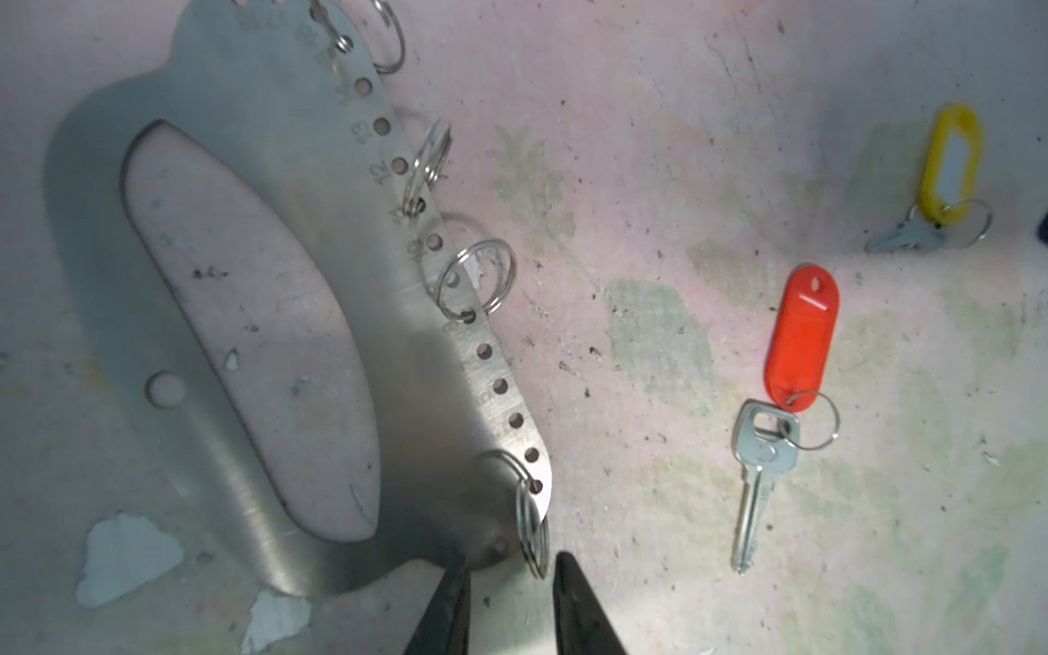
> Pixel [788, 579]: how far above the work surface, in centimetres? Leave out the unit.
0.0
